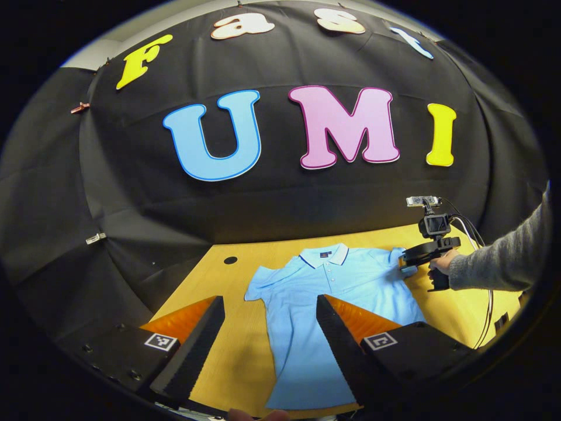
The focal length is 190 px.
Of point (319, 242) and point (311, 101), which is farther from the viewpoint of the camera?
point (319, 242)

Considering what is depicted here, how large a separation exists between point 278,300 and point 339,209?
407 millimetres

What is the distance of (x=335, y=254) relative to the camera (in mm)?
611

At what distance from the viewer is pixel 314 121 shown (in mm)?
503

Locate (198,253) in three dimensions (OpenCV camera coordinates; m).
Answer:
(-0.360, 0.216, 0.753)

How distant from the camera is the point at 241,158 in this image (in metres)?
0.558

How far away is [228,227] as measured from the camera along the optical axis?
690 mm

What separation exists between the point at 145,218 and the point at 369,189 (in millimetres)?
884

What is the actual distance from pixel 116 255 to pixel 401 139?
1.228m

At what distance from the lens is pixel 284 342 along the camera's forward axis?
30.8cm

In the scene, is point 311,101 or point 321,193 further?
point 321,193

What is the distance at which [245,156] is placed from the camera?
1.823 ft

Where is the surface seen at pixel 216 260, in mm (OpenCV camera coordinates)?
(-245, 219, 667)

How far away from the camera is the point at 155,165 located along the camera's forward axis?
549 millimetres

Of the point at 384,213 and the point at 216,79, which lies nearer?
the point at 216,79

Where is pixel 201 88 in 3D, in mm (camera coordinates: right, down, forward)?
(-249, -458, 449)

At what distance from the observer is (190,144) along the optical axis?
20.72 inches

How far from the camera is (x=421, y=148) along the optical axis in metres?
0.513

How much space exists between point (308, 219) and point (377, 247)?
28.5cm

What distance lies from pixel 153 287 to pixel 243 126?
85.3 cm

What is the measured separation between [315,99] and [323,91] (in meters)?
0.045
